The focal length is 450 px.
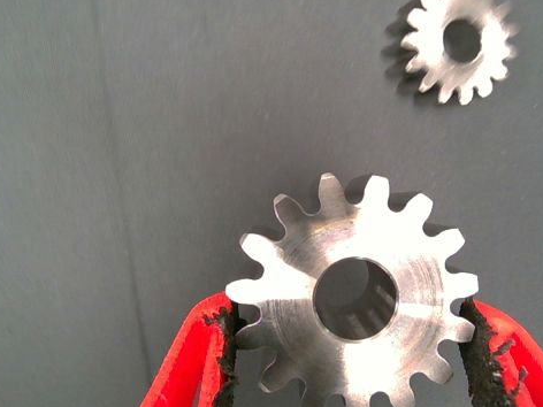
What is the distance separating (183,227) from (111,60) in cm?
6.8

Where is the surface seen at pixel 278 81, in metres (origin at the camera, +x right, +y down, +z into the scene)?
(0.003, -0.047, 0.174)

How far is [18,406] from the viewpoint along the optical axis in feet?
0.638

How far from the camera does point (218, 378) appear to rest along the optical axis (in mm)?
72

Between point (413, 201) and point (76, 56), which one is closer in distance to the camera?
point (413, 201)

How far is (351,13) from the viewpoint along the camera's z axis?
171 millimetres

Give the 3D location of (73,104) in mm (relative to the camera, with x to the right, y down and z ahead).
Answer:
(-74, -37, 173)

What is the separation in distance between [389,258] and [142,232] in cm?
12.2

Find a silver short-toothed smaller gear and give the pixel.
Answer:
(353, 297)

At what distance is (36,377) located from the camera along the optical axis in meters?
0.192

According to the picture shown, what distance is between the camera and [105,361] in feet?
0.630

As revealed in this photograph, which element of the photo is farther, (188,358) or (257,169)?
(257,169)

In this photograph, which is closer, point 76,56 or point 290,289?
point 290,289

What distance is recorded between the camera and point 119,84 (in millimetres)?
172

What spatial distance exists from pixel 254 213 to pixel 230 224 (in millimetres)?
11

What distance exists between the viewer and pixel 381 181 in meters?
0.086

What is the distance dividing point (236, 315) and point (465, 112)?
0.139 m

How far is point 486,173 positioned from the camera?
185 millimetres
